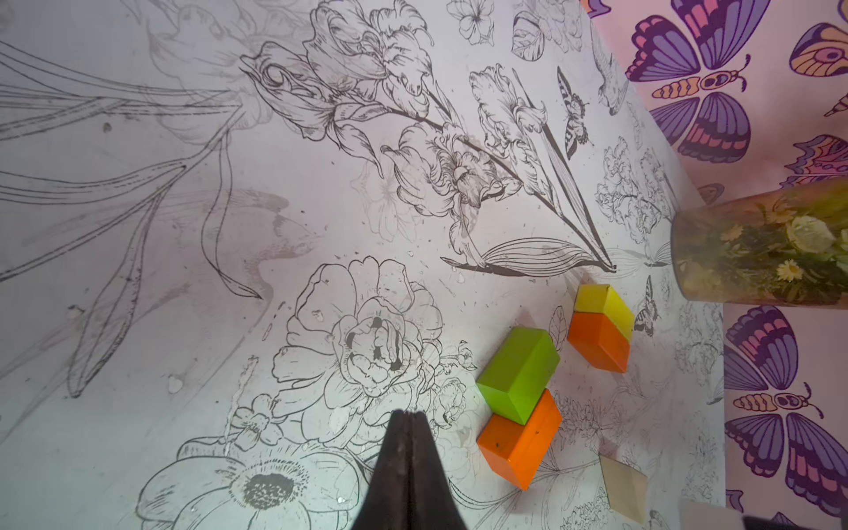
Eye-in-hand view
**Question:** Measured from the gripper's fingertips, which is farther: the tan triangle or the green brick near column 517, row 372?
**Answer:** The tan triangle.

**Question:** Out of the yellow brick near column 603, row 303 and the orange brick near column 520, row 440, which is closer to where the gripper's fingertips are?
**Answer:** The orange brick.

